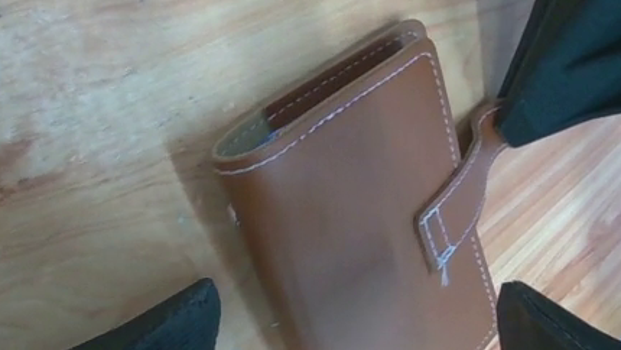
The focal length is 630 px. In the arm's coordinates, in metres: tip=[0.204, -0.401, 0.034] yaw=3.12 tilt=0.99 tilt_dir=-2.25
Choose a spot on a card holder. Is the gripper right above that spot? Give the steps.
Card holder: pixel (355, 191)
Going straight down, the gripper lands at: (332, 282)
Error right in the picture ≈ 0.006 m
Error up in the picture ≈ 0.022 m
Picture right, in the arm's axes = (cos(yaw), sin(yaw)) = (cos(3.12), sin(3.12)) = (-1.000, 0.022)
Picture up, in the arm's axes = (-sin(yaw), cos(yaw)) = (-0.022, -1.000)
Move = error right × picture right + error up × picture up = 0.006 × (-1.000, 0.022) + 0.022 × (-0.022, -1.000) = (-0.006, -0.022) m
New position = tip + move = (0.204, -0.401) + (-0.006, -0.022) = (0.198, -0.423) m
Length of the move = √((-0.006)² + (-0.022)²) = 0.023 m
Lined up (within 0.02 m)? 0.023 ≥ 0.02, so no
